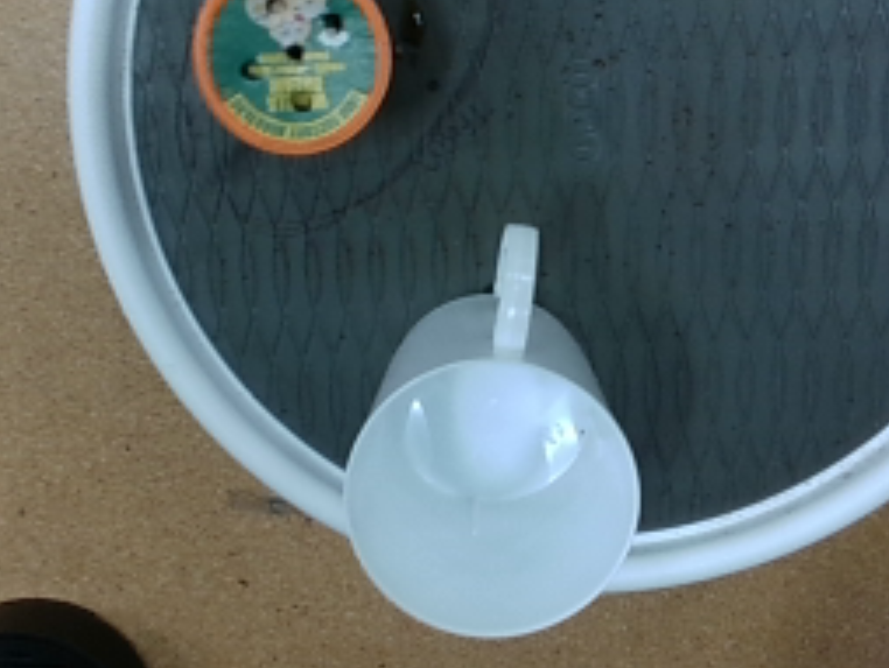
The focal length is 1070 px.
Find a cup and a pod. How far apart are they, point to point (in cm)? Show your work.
Cup: pixel (495, 501), depth ≈ 33.1 cm
Pod: pixel (292, 54), depth ≈ 27.8 cm
Offset in the image plane ≈ 13.9 cm
Depth offset = 33.1 − 27.8 = 5.3 cm
Total distance = √(offset in the image plane² + depth offset²) = √(13.9² + 5.3²) = 14.9 cm
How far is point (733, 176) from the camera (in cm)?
32.2
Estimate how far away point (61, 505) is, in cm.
55.5
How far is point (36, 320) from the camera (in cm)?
52.8
